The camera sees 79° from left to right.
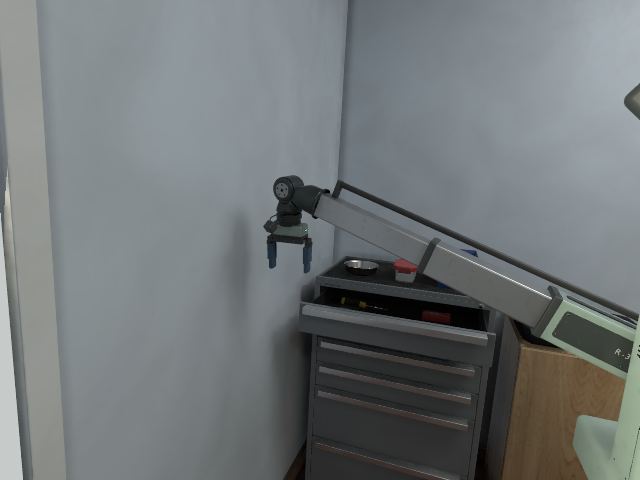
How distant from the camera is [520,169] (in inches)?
67.03

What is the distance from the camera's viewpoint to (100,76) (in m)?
0.63

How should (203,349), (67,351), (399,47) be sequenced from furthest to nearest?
(399,47), (203,349), (67,351)

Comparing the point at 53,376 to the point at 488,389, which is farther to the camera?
the point at 488,389

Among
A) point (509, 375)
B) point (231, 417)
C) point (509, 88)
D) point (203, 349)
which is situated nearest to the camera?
point (203, 349)

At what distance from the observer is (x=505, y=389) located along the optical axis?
5.230 ft

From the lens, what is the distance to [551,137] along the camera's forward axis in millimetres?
1648

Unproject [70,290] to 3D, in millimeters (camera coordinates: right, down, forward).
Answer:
(-396, 80, 615)

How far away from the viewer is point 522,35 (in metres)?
1.63

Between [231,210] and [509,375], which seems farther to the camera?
[509,375]

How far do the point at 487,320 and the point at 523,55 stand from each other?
3.695ft

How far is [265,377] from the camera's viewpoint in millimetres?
1374

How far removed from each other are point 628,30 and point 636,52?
91 mm

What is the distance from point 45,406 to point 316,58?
1.41 m

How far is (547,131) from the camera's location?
165.0 cm

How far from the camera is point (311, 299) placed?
1.77 meters

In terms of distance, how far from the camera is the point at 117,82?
2.160 feet

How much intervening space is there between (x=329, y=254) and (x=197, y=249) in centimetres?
111.2

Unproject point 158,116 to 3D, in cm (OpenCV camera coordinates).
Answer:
(-31.5, -24.1, 75.6)

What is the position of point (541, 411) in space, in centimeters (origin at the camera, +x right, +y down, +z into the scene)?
(80.2, 62.1, 140.3)

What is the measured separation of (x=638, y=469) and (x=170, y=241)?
3.082ft

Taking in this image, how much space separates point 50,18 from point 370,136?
1498 mm
